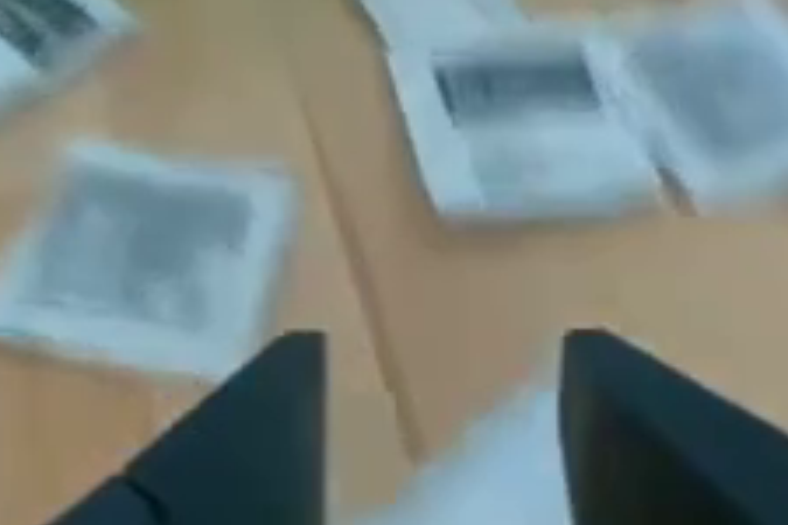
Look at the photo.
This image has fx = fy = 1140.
need width of the small white packet at (134,285)
(Unit: m) Tell me briefly. It's about 0.056 meters across.
